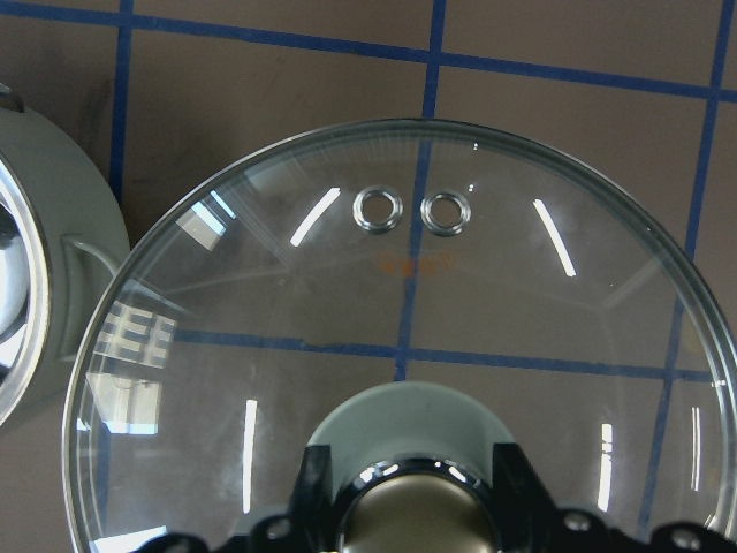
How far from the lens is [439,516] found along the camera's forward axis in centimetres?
13.1

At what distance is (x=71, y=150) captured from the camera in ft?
1.166

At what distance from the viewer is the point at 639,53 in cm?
42.5

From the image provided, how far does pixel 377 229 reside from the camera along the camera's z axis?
0.761 ft

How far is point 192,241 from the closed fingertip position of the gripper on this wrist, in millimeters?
114

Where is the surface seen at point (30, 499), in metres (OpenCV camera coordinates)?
(-0.285, 0.187, 0.436)

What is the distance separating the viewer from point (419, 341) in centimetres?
44.6

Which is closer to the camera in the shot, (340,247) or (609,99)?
(340,247)

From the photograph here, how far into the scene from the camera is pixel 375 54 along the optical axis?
1.352 ft

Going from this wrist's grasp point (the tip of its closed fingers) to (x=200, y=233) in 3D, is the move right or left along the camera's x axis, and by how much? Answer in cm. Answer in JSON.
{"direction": "left", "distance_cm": 7.6}

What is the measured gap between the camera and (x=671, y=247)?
0.634ft

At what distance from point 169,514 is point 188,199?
132 millimetres

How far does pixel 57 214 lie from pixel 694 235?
1.546 feet

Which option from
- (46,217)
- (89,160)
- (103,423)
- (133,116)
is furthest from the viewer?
(133,116)

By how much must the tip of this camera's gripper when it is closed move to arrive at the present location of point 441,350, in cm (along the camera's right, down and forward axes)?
(4.3, 0.3, 27.1)

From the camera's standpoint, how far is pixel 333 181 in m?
0.206

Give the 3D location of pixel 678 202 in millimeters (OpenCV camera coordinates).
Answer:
(253, -59, 442)

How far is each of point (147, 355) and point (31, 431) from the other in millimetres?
305

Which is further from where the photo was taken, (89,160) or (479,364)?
(479,364)

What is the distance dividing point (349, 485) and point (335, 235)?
118 mm

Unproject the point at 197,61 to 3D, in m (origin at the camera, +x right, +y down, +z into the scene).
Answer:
(-0.135, -0.161, 0.404)

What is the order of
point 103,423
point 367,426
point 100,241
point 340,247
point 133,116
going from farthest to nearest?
point 133,116 > point 100,241 > point 340,247 > point 103,423 > point 367,426

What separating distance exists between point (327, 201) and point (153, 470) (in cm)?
13.2

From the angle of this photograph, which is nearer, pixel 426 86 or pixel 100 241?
pixel 100 241

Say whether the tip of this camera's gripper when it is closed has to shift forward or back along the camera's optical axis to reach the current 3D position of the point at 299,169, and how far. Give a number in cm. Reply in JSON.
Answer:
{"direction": "forward", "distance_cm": 3.9}

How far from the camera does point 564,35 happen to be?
1.378ft

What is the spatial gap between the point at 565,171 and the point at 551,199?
0.045ft
